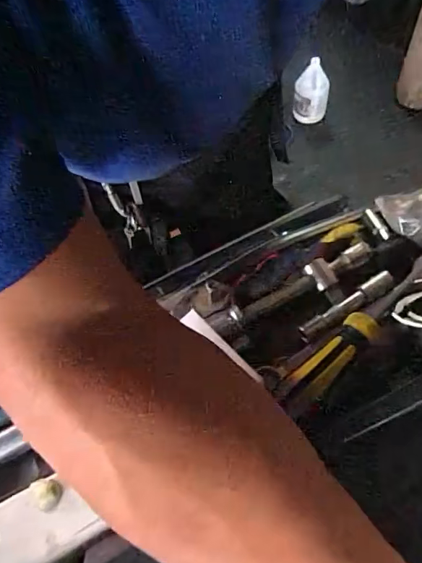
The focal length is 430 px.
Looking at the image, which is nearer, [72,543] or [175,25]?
[72,543]

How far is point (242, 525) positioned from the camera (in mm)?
188

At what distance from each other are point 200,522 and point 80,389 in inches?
3.03

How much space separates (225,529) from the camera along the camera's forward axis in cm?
18.8

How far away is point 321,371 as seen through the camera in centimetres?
30.9

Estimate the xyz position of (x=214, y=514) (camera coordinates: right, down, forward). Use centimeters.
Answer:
(0.2, 10.0, 18.7)

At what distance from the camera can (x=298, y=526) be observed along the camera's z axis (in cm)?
19.3

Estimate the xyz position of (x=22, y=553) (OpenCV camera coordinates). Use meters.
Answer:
(-0.126, 0.182, 0.291)

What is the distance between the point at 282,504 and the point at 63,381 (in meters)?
0.110

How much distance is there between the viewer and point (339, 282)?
0.376 metres

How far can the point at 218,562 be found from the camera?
193 millimetres

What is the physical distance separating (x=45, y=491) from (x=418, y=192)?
383mm

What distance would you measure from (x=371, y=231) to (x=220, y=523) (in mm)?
333

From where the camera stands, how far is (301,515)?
19.8cm

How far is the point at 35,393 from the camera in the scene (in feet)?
0.588

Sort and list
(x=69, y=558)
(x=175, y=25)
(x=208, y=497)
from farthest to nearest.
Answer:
(x=175, y=25) > (x=69, y=558) > (x=208, y=497)

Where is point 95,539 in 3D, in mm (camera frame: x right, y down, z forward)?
(-76, 170, 288)

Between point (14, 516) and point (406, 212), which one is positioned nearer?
point (14, 516)

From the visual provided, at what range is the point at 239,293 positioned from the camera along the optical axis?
0.395 metres

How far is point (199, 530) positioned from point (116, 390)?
70 mm

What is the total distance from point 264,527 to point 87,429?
0.087 metres

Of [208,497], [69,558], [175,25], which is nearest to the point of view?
[208,497]

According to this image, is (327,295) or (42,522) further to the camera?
(327,295)
